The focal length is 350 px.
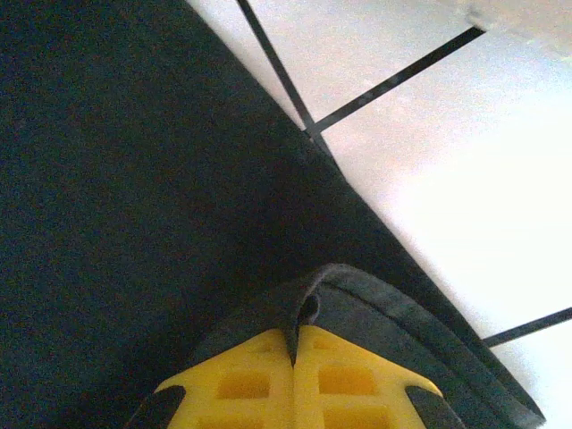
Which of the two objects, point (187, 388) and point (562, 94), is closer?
point (187, 388)

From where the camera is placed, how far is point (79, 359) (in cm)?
15.2

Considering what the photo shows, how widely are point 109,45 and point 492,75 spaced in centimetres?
14.5

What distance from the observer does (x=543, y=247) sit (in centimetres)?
12.0

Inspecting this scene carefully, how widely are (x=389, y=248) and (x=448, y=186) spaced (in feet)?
0.099

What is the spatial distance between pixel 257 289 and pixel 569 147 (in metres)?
0.118

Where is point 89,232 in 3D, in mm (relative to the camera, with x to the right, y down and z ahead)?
(-83, 6, 149)

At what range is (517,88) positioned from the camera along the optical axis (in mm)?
116

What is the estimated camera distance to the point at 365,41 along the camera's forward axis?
12.6 cm

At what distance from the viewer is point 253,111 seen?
13.5 cm

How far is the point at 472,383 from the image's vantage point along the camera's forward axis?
12.3 cm

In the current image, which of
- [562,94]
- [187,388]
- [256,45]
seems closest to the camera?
[187,388]

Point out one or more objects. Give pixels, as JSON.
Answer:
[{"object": "hem", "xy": [308, 299]}]

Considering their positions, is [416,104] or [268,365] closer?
[268,365]

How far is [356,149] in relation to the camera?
5.21 inches

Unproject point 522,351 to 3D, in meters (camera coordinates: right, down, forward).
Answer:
(0.086, 0.048, 0.126)

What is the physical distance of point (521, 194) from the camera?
4.72 inches

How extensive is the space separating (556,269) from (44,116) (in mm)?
207
